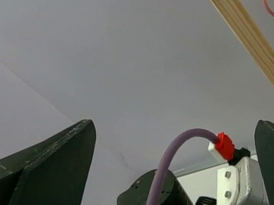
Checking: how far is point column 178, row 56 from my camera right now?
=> 83 centimetres
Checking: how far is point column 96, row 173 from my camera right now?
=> 115 centimetres
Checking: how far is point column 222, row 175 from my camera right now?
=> 26 centimetres
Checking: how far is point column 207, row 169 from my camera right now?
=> 106 centimetres
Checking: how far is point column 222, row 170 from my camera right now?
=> 26 centimetres
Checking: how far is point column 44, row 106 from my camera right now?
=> 111 centimetres
